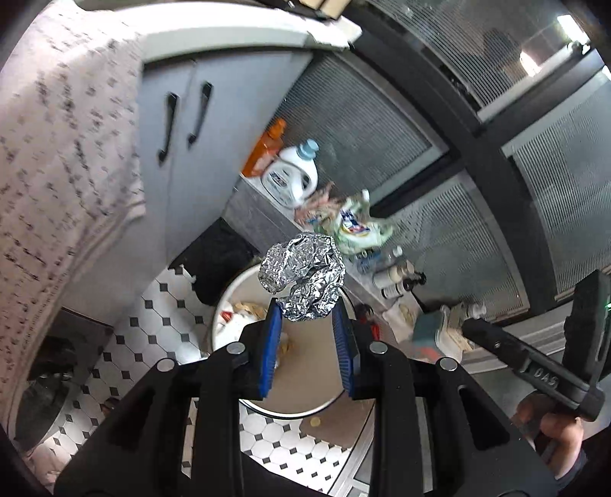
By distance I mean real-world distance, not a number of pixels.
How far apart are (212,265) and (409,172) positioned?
84.1 cm

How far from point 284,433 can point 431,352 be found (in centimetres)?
76.2

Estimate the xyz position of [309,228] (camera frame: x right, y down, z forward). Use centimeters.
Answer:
(1.6, -6.0, 84.3)

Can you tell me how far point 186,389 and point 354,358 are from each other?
0.058 metres

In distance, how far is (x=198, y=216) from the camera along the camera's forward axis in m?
0.731

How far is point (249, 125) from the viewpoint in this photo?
19.51 inches

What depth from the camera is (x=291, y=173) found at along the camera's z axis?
72.5cm

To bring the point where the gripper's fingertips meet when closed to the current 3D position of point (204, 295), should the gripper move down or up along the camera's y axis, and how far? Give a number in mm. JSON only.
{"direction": "down", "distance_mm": 175}

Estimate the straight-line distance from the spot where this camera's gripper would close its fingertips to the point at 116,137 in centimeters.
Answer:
24.6

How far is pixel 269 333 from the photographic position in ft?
0.284

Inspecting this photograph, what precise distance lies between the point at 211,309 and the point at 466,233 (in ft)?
3.366

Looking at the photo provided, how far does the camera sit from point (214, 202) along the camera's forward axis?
772 mm

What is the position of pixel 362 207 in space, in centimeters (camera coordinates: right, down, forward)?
(17.8, -11.7, 71.1)

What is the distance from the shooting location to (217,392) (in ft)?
0.174

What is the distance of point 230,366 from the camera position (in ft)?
0.216

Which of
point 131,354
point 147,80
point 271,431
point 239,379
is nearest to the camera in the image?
point 239,379

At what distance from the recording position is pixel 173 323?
2.616 feet

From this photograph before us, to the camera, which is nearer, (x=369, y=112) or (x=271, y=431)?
(x=369, y=112)

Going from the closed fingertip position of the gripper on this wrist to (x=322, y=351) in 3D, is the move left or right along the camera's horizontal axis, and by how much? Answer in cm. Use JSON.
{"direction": "right", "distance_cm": 3.3}

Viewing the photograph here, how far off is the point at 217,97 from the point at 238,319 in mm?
435

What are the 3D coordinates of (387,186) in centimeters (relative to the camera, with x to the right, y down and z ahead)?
(26.6, -19.2, 71.6)

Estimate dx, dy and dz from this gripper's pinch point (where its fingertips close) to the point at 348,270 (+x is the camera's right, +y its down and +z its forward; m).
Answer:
(0.165, 0.059, 0.750)

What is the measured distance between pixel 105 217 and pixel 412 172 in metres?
0.748

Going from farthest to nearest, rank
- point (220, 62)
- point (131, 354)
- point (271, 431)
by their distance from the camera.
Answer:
1. point (271, 431)
2. point (131, 354)
3. point (220, 62)

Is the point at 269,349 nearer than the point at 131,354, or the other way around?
the point at 269,349

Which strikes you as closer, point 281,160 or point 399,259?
point 281,160

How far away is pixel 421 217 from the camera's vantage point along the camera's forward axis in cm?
72.5
